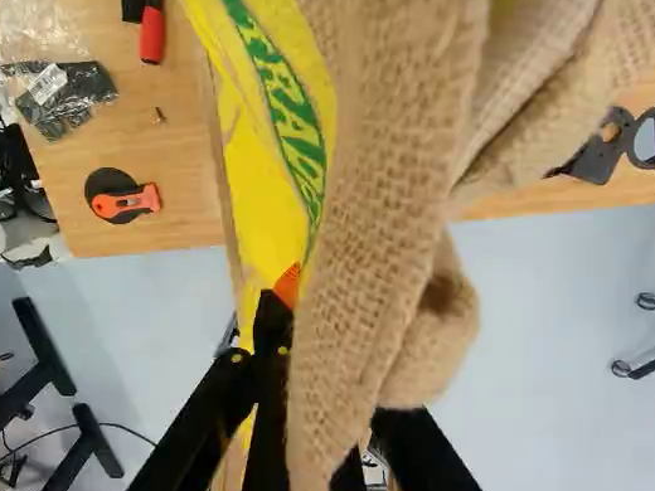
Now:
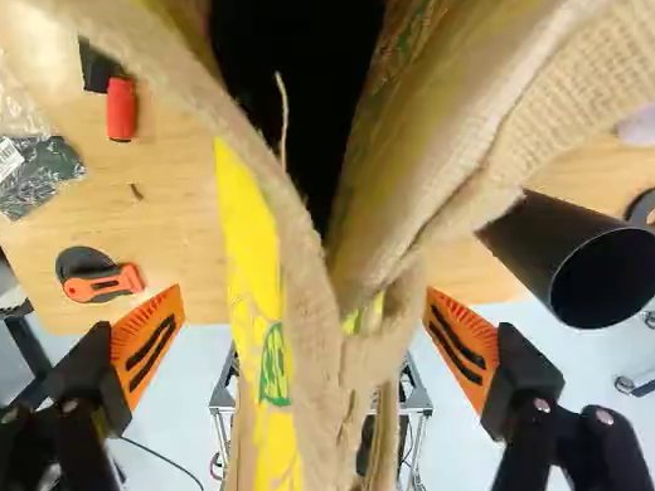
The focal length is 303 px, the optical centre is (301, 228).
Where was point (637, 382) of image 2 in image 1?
[634, 365]
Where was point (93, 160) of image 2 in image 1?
[125, 84]
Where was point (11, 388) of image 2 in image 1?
[14, 374]
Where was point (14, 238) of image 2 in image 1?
[50, 160]
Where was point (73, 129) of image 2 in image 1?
[109, 56]
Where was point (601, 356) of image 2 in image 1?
[596, 339]
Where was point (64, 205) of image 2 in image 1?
[97, 128]
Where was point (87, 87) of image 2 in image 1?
[124, 18]
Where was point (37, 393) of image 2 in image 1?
[39, 377]
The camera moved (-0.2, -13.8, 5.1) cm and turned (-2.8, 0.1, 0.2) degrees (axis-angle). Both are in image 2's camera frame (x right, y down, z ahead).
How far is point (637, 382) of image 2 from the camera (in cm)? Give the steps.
Match in image 1: (634, 365)
Lens distortion: too large to triangulate
Estimated depth: about 133.5 cm
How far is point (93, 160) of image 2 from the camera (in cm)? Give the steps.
Match in image 1: (125, 84)
Lens distortion: small
Without the rotation = (125, 84) rotated by (2.8, -0.1, -0.2) degrees = (119, 66)
Shift in y = 66 - 160 = -94 px
Pixels from centre = 66 - 228 = -162 px
Depth = (focal length * move down - pixels from centre * move ahead) / shift = (303 * (-13.8) - (-162) * 5.1) / (-94) = (-4181.4 - (-826.2)) / (-94) = -3355.2 / (-94) = 35.7 cm
